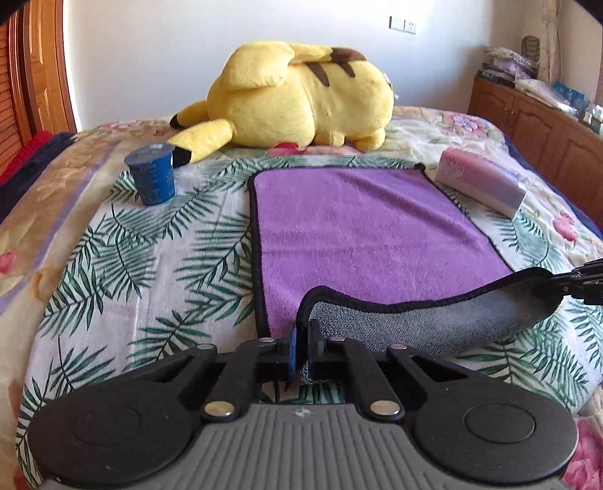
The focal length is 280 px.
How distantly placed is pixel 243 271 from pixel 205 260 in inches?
1.60

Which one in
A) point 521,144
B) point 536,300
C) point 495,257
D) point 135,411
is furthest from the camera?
point 521,144

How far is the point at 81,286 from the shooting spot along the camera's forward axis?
0.212 metres

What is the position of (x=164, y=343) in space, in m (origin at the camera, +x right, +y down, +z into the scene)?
(-0.103, 0.061, 0.182)

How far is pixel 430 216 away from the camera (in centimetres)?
31.4

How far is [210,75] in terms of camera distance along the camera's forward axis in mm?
1161

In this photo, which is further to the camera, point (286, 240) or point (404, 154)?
point (404, 154)

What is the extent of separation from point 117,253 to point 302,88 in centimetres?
41.9

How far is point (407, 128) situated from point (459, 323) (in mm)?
661

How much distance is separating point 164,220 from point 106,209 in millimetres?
101

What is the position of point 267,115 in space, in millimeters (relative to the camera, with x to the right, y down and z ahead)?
(-64, -254, 443)

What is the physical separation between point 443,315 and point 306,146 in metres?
0.438

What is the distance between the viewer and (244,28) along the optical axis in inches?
40.02

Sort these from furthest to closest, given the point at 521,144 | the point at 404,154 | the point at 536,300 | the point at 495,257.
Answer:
the point at 521,144
the point at 404,154
the point at 495,257
the point at 536,300

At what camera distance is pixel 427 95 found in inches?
54.11

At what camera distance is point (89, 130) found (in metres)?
0.546

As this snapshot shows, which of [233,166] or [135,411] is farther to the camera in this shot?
[233,166]

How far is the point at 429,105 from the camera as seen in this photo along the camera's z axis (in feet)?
4.673

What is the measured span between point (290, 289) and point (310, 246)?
0.057 m

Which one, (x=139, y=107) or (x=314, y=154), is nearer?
(x=314, y=154)

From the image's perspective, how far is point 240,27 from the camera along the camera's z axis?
1.009 m

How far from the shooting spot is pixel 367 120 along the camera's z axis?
0.498m

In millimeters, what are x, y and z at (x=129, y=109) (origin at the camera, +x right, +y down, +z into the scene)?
(-973, -845, 1169)
